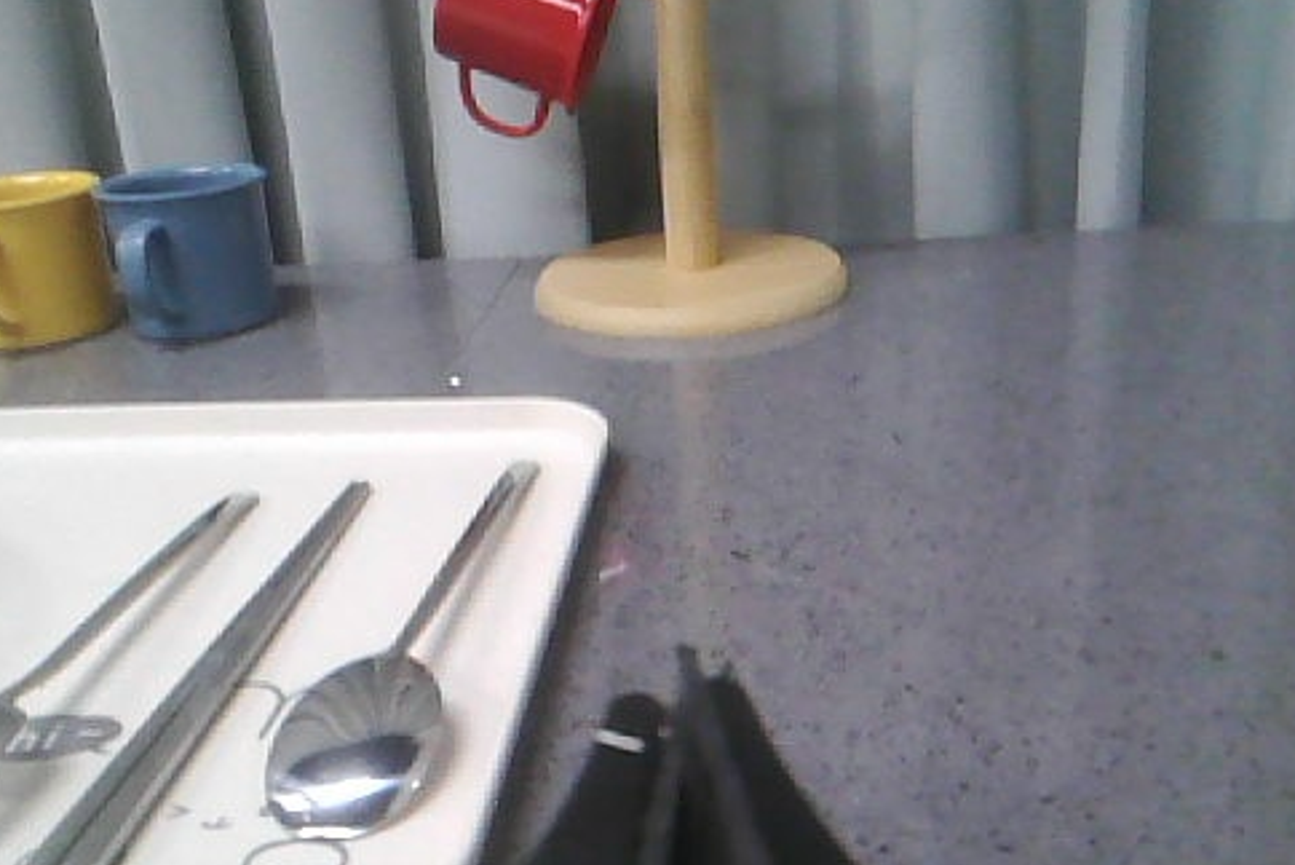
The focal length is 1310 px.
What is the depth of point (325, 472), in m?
0.45
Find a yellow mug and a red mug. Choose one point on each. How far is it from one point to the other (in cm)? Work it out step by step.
Yellow mug: at (28, 245), depth ≈ 59.1 cm
Red mug: at (525, 1), depth ≈ 56.1 cm
Difference across the image ≈ 24.5 cm
Depth difference = 59.1 - 56.1 = 3.0 cm
Total distance = √(difference across the image² + depth difference²) = √(24.5² + 3.0²) = 24.7 cm
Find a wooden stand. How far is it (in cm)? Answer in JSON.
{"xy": [694, 282], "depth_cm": 60.9}
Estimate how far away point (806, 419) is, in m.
0.47
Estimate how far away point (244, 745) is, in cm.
30.0
